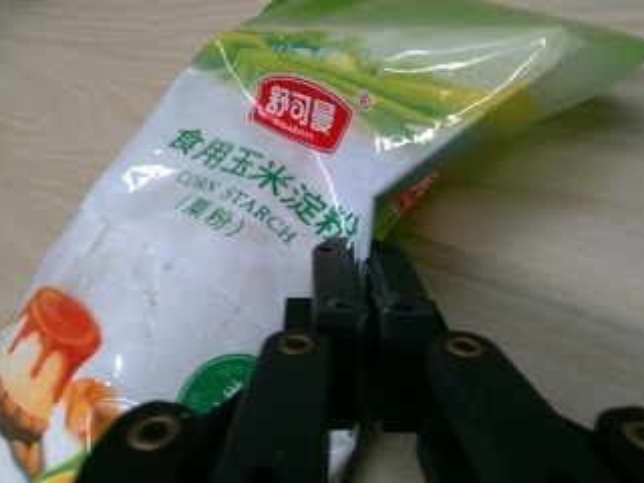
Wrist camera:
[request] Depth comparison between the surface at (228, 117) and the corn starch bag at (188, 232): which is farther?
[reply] surface at (228, 117)
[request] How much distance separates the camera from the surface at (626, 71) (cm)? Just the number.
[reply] 9.0
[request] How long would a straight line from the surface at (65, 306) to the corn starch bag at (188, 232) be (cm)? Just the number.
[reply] 3.3
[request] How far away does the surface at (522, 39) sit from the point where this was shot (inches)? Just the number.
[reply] 3.5
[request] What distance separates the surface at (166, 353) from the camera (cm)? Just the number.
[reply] 8.9
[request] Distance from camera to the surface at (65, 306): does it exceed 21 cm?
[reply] no
